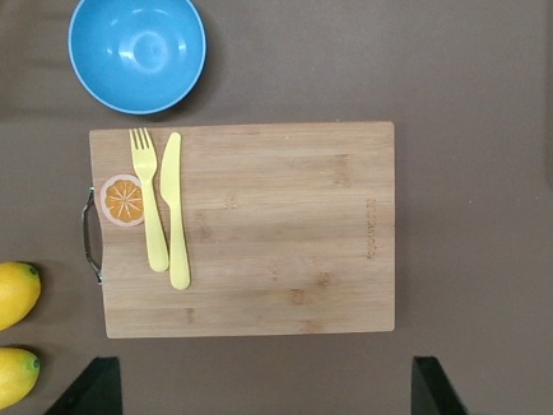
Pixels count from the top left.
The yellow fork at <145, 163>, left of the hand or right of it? Left
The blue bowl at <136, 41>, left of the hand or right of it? Left
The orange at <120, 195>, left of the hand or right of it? Left
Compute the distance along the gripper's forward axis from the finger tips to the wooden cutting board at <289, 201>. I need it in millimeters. ~381 millimeters
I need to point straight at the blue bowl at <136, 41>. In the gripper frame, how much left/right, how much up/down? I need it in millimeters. Left: 161 millimeters, up: 178 millimeters
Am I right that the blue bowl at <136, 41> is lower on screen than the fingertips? No
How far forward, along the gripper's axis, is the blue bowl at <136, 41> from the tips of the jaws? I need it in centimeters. ~37.3 centimeters
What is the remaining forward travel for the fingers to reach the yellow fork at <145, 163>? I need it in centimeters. ~37.3 centimeters
